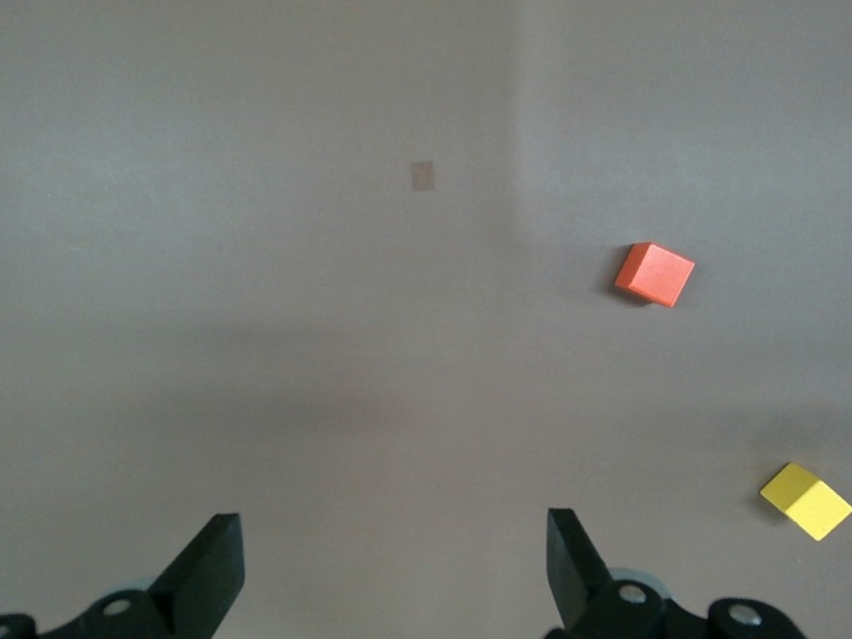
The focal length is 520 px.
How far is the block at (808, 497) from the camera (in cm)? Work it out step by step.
Physical span ≈ 4.7 cm
Endpoints: (792, 518), (821, 482)
Apparent span = √((821 - 792)² + (518 - 482)²) = 46 px
Distance = focal length · physical span / apparent span = 520 · 4.7 / 46 = 53.1 cm
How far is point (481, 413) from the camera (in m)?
0.577
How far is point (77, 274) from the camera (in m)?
0.576
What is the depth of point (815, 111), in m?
0.515
